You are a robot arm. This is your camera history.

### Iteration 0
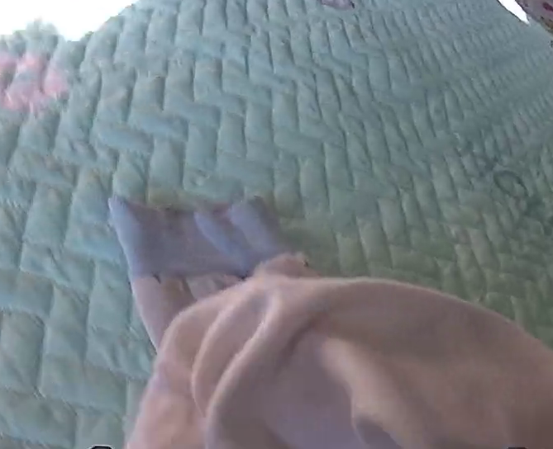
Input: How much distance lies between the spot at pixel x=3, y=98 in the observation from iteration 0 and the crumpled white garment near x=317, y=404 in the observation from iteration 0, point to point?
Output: about 207 millimetres

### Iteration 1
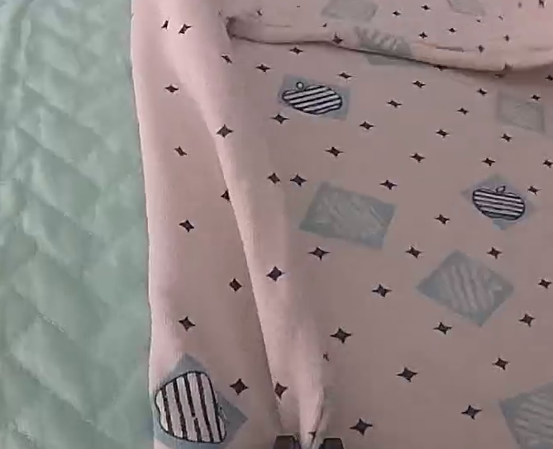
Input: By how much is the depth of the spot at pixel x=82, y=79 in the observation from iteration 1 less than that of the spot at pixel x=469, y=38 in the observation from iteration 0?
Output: 327 millimetres
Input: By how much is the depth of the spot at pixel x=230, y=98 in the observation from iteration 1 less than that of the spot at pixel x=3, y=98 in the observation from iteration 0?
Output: 62 millimetres
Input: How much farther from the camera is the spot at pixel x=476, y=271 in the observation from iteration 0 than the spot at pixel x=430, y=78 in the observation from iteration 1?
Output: 52 millimetres
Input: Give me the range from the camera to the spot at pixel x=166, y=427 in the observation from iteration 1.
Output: about 143 millimetres
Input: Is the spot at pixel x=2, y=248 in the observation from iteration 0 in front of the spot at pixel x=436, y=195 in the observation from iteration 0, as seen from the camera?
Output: yep
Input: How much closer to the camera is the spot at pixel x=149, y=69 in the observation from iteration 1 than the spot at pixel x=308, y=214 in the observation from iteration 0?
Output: 78 millimetres
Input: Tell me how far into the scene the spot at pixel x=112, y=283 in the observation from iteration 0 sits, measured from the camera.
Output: about 222 millimetres
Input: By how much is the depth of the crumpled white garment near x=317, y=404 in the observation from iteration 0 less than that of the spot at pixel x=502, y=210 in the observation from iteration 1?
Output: 80 millimetres
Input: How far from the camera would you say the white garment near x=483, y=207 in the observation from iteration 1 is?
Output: about 224 millimetres
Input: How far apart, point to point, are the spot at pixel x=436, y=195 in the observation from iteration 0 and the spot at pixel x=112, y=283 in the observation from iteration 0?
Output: about 207 millimetres
